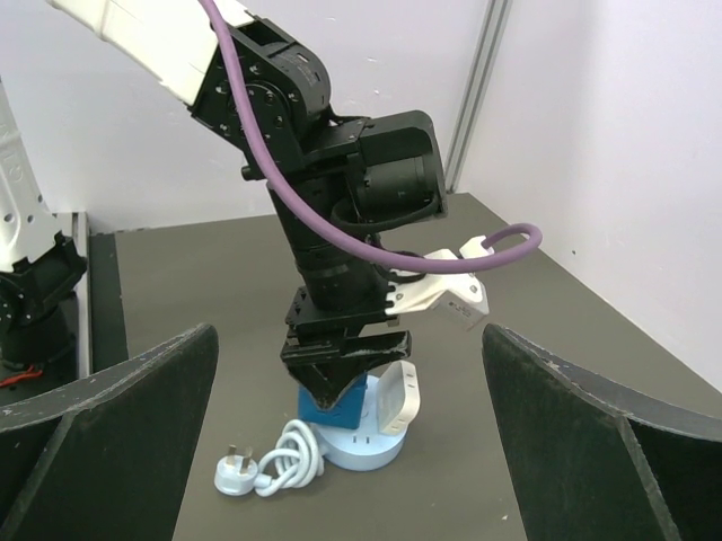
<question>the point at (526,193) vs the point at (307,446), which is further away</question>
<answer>The point at (526,193)</answer>
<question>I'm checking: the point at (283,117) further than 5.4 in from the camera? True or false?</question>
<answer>True</answer>
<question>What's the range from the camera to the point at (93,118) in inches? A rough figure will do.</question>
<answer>26 in</answer>
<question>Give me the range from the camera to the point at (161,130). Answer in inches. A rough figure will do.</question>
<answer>28 in</answer>
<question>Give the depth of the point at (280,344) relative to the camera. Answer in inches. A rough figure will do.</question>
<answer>22 in</answer>
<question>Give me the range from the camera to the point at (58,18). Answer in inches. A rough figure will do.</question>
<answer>23 in</answer>
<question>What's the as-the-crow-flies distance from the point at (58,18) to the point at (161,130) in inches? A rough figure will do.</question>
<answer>7 in</answer>
